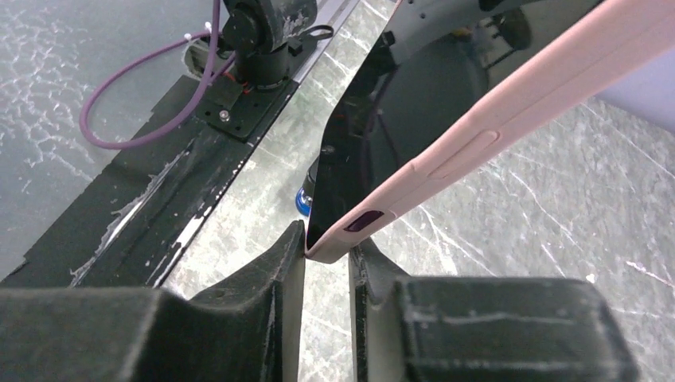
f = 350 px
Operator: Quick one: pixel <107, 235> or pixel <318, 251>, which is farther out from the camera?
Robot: pixel <107, 235>
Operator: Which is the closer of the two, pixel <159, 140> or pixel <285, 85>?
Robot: pixel <159, 140>
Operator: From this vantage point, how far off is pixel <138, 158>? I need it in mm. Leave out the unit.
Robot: 370
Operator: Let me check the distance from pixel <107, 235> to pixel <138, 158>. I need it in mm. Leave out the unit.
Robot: 87
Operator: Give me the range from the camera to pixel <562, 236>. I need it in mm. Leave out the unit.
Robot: 435
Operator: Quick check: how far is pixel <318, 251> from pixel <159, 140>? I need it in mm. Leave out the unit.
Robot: 335
